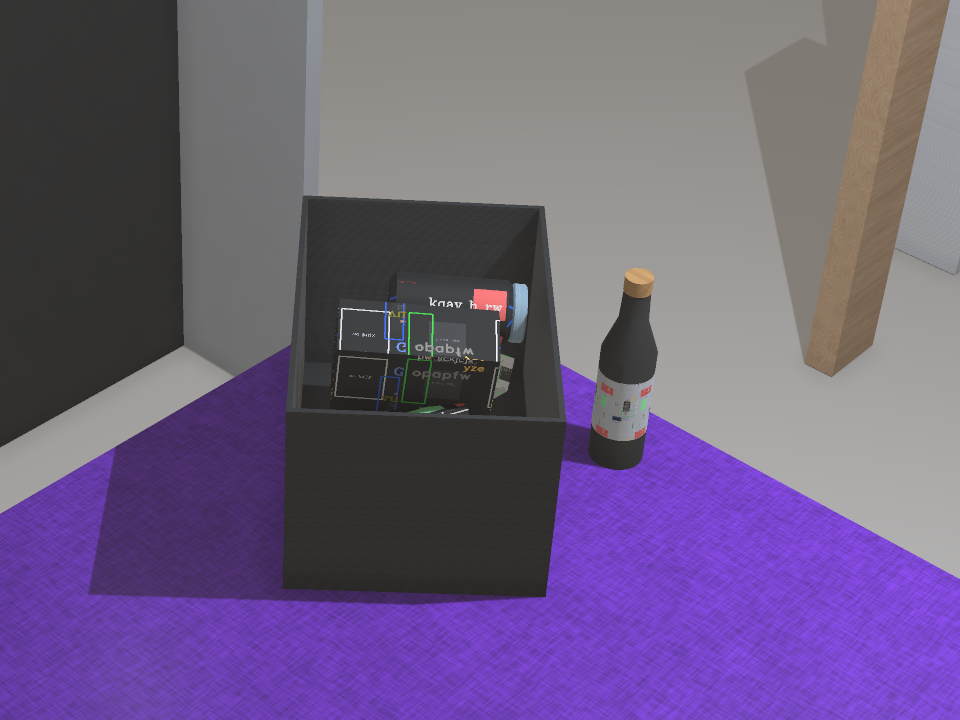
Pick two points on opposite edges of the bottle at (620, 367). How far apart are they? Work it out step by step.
Actual size ≈ 5.8 cm
Edge pixels: (599, 364), (654, 372)
Size in pixels = √((654 − 599)² + (372 − 364)²) = 56 px
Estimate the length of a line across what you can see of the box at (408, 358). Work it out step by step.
Actual size ≈ 16.1 cm
Edge pixels: (333, 353), (499, 366)
Size in pixels = √((499 − 333)² + (366 − 353)²) = 167 px
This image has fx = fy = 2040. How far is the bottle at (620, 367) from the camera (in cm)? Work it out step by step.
Distance = focal length × actual size ÷ size in pixels = 2040 × 5.8 ÷ 56 = 211.3 cm
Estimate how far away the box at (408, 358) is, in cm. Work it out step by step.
Distance = focal length × actual size ÷ size in pixels = 2040 × 16.1 ÷ 167 = 196.7 cm
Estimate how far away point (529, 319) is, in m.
2.268
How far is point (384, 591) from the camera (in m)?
2.015
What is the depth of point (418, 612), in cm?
199.5
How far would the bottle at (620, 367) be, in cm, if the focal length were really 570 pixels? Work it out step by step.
Distance = focal length × actual size ÷ size in pixels = 570 × 5.8 ÷ 56 = 59.0 cm
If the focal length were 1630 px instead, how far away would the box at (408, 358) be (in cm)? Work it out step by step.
Distance = focal length × actual size ÷ size in pixels = 1630 × 16.1 ÷ 167 = 157.1 cm
